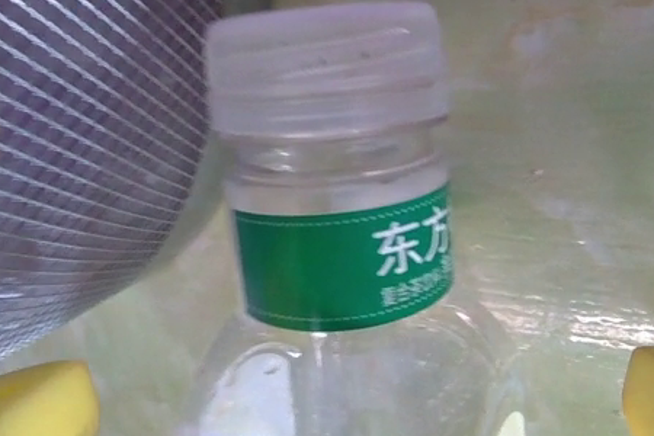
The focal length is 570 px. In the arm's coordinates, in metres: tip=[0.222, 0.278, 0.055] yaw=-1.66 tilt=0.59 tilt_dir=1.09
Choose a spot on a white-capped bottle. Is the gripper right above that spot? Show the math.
White-capped bottle: pixel (359, 385)
Spot straight below the gripper: (359, 382)
Error right in the picture ≈ 0.002 m
Error up in the picture ≈ 0.001 m
Picture right, in the arm's axes = (cos(yaw), sin(yaw)) = (cos(-1.66), sin(-1.66)) = (-0.089, -0.996)
Picture up, in the arm's axes = (-sin(yaw), cos(yaw)) = (0.996, -0.089)
Move = error right × picture right + error up × picture up = 0.002 × (-0.089, -0.996) + 0.001 × (0.996, -0.089) = (0.001, -0.002) m
Target = tip + move = (0.222, 0.278) + (0.001, -0.002) = (0.223, 0.276) m
Distance to move = √(0.001² + (-0.002)²) = 0.002 m
Lined up (within 0.02 m)? 0.002 < 0.02, so yes
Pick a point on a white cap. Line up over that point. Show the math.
White cap: pixel (336, 71)
Spot straight below the gripper: (359, 382)
Error right in the picture ≈ -0.003 m
Error up in the picture ≈ 0.050 m
Picture right, in the arm's axes = (cos(yaw), sin(yaw)) = (cos(-1.66), sin(-1.66)) = (-0.089, -0.996)
Picture up, in the arm's axes = (-sin(yaw), cos(yaw)) = (0.996, -0.089)
Move = error right × picture right + error up × picture up = -0.003 × (-0.089, -0.996) + 0.050 × (0.996, -0.089) = (0.050, -0.001) m
Target = tip + move = (0.222, 0.278) + (0.050, -0.001) = (0.272, 0.277) m
Distance to move = √(0.050² + (-0.001)²) = 0.050 m
Lined up before the move (within 0.02 m)? 0.050 ≥ 0.02, so no
